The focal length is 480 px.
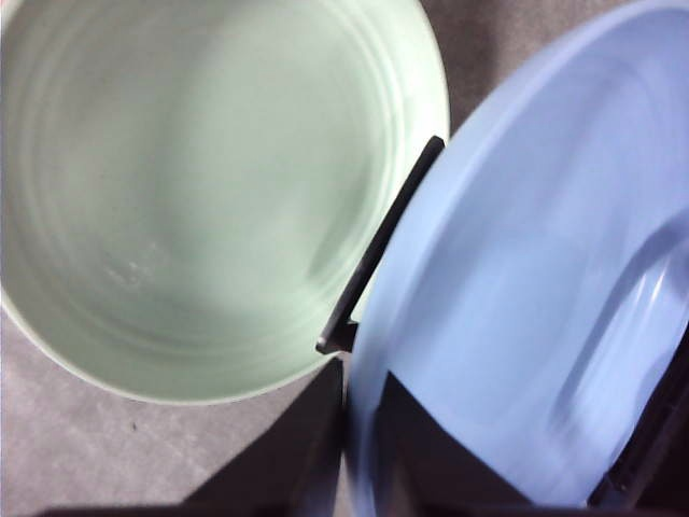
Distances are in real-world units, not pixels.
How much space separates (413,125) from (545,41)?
99 millimetres

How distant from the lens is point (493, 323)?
0.155 m

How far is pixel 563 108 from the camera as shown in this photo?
0.134 metres

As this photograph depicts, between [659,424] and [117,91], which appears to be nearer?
[117,91]

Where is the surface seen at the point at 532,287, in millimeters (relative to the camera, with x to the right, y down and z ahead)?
(58, 10, 158)

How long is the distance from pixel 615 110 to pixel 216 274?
0.555ft

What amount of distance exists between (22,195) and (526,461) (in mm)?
201

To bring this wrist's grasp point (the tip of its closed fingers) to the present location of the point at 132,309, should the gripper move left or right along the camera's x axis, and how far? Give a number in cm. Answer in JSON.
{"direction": "left", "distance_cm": 9.0}

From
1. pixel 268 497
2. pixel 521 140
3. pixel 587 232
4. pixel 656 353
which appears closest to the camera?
pixel 268 497

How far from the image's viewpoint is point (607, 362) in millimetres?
200

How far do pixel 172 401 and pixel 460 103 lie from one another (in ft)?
0.703

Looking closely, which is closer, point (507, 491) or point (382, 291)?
point (507, 491)

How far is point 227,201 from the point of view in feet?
0.705

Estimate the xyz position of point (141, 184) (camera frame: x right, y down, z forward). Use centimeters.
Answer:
(-8.1, -2.8, 18.8)

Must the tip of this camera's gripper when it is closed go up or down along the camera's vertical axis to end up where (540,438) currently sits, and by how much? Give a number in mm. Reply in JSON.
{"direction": "down", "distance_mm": 42}

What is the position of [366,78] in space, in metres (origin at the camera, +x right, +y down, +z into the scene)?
(0.006, -0.084, 0.228)

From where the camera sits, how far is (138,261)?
0.643ft

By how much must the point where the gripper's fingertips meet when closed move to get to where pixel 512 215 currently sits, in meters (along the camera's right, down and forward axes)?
(0.045, -0.042, 0.018)

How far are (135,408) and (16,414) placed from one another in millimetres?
91

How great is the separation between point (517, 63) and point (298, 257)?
16.3 cm

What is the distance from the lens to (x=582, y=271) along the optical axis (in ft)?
0.552

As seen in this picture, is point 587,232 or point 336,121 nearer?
point 587,232

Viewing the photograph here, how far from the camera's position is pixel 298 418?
3.52 inches

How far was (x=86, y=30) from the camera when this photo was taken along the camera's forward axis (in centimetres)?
15.3

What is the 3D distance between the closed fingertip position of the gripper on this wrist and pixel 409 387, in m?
0.026

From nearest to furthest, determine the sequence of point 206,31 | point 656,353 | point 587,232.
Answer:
point 587,232
point 206,31
point 656,353

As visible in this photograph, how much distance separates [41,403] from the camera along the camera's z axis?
318 mm
